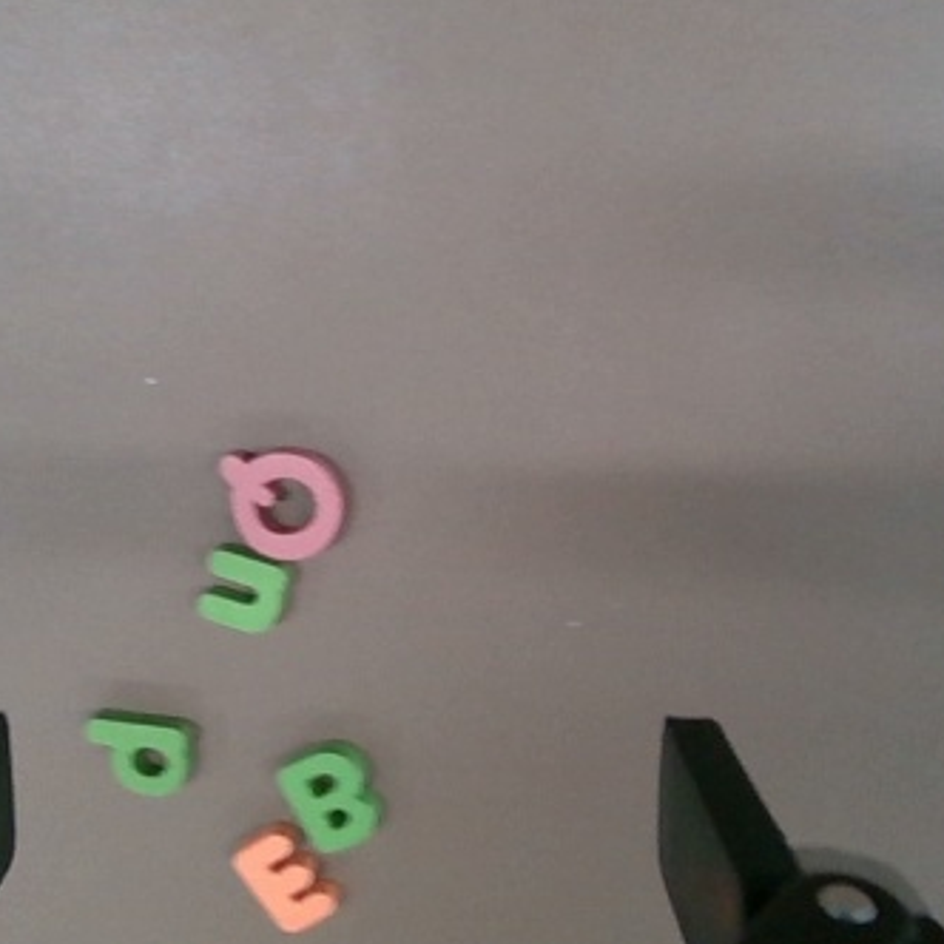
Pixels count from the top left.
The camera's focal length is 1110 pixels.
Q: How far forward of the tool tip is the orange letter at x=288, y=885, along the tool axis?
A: Around 6.7 inches
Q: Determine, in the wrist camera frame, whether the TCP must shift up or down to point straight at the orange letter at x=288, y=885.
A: Down
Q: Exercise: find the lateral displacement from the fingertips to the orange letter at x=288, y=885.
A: 1.0 inches left
